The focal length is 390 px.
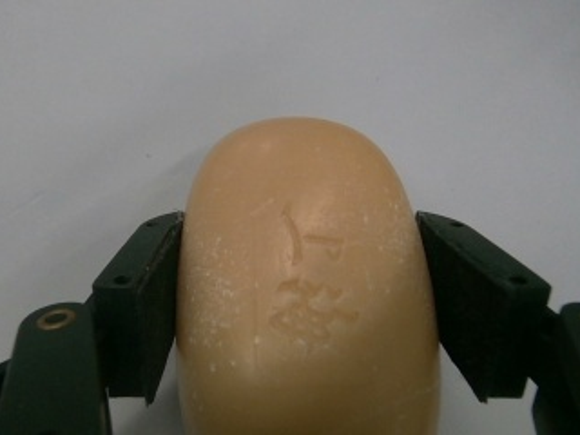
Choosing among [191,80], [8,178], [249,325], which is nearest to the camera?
[249,325]

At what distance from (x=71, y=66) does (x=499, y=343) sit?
0.160 metres

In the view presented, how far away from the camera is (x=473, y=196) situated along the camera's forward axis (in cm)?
13.3

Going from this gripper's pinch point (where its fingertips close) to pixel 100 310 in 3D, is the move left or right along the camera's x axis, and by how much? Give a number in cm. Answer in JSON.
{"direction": "left", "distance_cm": 3.2}

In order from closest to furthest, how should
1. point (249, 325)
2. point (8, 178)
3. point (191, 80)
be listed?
point (249, 325) < point (8, 178) < point (191, 80)

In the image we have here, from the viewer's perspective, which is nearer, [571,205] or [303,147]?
[303,147]

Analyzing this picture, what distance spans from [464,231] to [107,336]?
0.244 feet

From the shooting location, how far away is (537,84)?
0.157 meters

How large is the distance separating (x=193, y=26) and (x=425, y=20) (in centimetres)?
9.6

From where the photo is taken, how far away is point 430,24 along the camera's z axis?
167 mm

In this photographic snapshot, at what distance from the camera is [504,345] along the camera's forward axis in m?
0.070

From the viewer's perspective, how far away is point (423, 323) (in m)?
0.079

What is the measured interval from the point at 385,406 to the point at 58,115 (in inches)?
5.33

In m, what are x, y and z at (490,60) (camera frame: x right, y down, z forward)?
(0.078, -0.061, 0.160)

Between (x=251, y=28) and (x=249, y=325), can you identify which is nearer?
(x=249, y=325)

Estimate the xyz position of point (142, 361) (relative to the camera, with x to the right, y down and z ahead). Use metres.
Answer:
(-0.026, 0.025, 0.066)

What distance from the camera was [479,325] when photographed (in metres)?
0.075

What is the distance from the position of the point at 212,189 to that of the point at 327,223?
0.026m

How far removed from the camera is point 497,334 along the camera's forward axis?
7.0cm

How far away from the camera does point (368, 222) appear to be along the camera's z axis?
0.082m

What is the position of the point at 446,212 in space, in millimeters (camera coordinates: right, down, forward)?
(49, -1, 129)

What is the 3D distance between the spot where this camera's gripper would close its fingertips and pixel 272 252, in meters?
0.038

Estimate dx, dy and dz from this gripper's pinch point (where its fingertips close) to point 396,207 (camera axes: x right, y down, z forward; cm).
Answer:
(2.3, -1.0, -2.6)

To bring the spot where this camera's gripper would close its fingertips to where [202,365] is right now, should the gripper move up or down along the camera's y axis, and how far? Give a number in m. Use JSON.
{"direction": "down", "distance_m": 0.019}

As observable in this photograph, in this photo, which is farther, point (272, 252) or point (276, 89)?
point (276, 89)

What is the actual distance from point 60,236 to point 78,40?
0.084 metres

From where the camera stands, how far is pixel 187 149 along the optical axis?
131mm
